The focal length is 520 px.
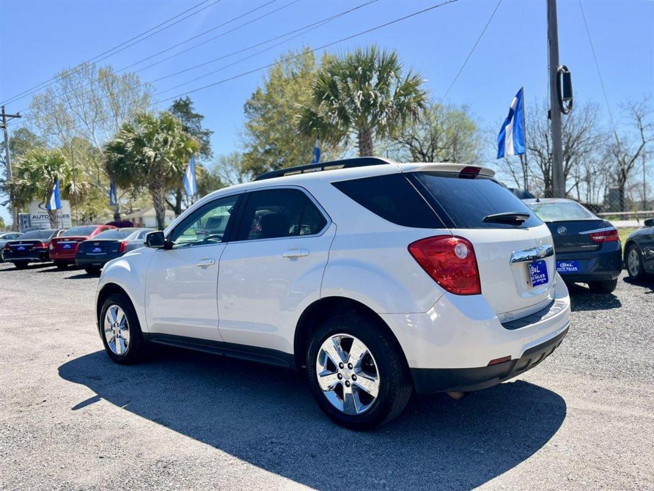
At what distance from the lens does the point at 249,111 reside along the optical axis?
40.9m

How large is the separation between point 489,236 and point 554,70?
11.4 meters

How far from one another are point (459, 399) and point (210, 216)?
2592mm

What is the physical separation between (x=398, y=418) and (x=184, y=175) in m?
22.8

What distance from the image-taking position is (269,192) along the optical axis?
13.8 ft

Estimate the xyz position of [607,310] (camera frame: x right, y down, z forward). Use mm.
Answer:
(3687, 857, 6812)

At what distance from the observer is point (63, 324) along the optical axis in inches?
303

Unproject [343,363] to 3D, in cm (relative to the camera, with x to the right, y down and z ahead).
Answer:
(11, 80, 349)

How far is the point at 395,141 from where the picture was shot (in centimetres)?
3428

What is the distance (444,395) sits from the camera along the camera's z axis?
166 inches

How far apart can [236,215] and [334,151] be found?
20.4 metres

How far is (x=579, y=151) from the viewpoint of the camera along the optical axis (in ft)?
126

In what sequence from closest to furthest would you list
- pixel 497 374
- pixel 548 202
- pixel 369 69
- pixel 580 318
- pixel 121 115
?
pixel 497 374 < pixel 580 318 < pixel 548 202 < pixel 369 69 < pixel 121 115

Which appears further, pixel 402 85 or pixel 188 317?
pixel 402 85

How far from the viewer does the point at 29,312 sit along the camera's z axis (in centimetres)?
890

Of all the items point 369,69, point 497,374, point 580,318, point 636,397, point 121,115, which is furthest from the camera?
point 121,115

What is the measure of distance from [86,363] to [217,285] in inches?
88.4

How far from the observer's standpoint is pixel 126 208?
6353cm

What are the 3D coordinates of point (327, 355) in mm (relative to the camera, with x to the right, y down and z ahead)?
(2, 758, 3564)

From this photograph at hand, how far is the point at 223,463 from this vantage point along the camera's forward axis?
3143 millimetres

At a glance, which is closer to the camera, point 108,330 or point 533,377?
point 533,377

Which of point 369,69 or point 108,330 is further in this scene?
point 369,69

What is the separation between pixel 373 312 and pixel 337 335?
305mm
